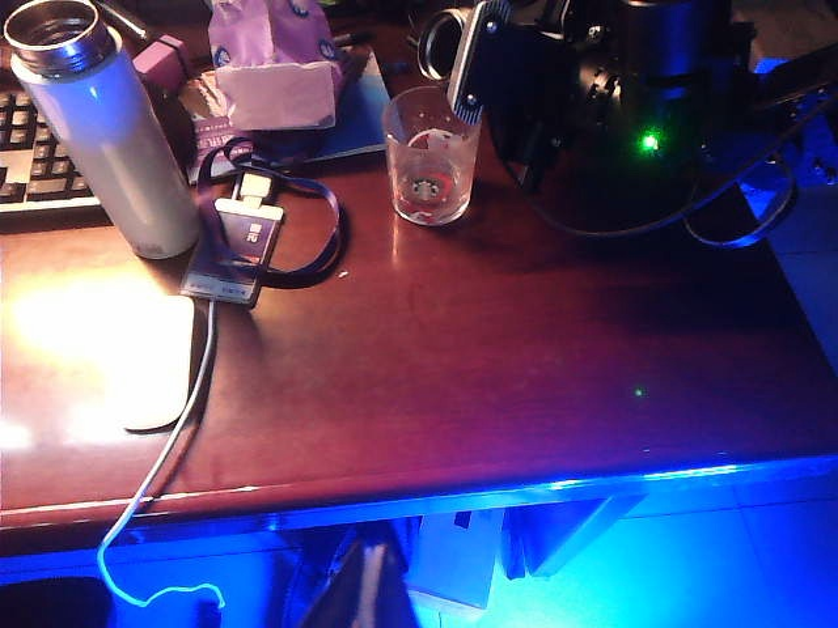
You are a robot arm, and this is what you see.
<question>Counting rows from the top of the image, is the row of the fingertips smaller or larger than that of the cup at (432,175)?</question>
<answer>larger</answer>
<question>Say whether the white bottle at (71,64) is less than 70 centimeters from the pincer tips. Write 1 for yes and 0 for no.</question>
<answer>1</answer>
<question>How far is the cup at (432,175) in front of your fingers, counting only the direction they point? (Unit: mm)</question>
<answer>411</answer>
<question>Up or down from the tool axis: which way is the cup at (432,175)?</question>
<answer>down</answer>
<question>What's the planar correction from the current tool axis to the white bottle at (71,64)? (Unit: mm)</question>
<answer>209 left / 38 up</answer>
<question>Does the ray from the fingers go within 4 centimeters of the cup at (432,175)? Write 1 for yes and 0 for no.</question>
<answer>0</answer>
